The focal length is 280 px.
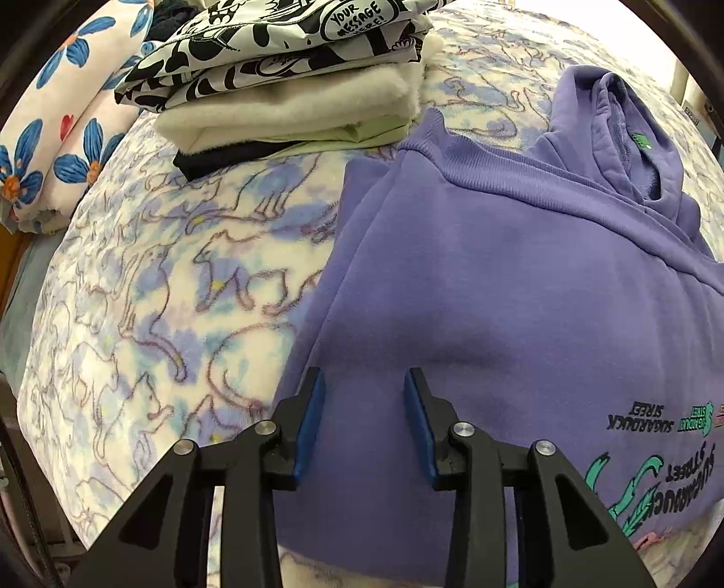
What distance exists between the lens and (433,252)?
0.130 metres

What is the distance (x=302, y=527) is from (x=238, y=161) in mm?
307

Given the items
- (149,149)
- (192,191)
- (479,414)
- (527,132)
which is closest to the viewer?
(479,414)

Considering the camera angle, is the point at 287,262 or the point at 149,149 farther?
the point at 149,149

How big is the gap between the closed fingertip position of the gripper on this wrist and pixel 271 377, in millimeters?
56

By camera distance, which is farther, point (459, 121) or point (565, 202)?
point (459, 121)

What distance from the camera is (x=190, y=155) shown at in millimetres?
232

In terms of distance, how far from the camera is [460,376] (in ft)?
0.374

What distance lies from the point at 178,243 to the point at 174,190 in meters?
0.096

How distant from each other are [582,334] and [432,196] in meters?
0.108

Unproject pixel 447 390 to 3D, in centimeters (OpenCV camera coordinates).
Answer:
(3.8, 3.6, 11.3)

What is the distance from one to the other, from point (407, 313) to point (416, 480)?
0.074m

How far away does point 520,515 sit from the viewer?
0.182 feet

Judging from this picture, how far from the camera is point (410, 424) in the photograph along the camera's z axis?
101 mm

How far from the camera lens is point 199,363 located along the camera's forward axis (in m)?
0.163

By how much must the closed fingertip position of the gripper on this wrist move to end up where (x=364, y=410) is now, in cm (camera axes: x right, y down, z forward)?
(0.2, 0.9, -1.8)

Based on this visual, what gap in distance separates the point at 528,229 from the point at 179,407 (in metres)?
0.246

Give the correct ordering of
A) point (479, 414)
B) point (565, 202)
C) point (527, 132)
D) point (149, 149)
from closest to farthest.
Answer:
point (479, 414) → point (565, 202) → point (527, 132) → point (149, 149)

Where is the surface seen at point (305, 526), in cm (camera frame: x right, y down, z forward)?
(-2.6, 10.2, 9.8)

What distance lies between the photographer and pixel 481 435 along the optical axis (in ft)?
0.236

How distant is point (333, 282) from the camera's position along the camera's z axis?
0.131m

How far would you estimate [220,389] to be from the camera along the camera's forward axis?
0.507 feet

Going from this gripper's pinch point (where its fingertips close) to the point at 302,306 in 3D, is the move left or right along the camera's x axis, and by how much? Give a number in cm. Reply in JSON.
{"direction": "left", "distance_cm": 3.5}

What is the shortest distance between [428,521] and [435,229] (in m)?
0.138

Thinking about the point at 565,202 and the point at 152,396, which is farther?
the point at 152,396

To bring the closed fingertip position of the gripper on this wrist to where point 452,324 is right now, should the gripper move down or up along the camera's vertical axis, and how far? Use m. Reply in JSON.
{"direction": "up", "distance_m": 0.027}

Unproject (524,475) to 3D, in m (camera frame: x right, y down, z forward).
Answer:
(0.049, 0.051, 0.062)
